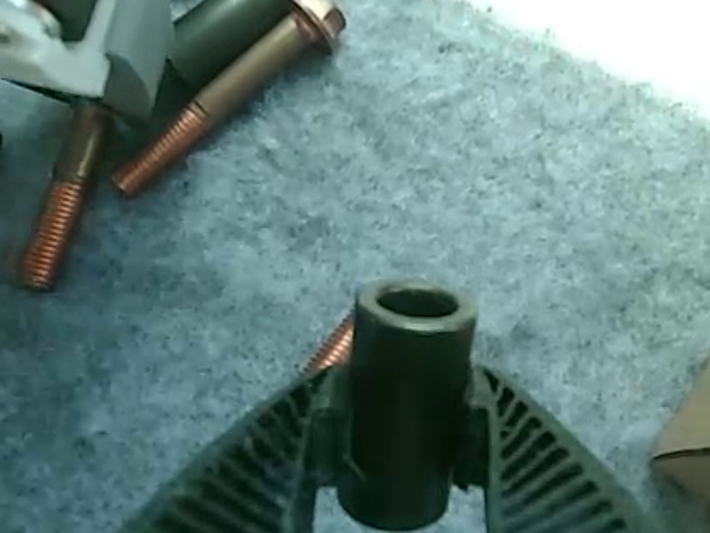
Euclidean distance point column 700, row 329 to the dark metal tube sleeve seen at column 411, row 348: 109 mm
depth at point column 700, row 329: 187 mm
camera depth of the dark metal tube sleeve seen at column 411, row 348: 112 mm
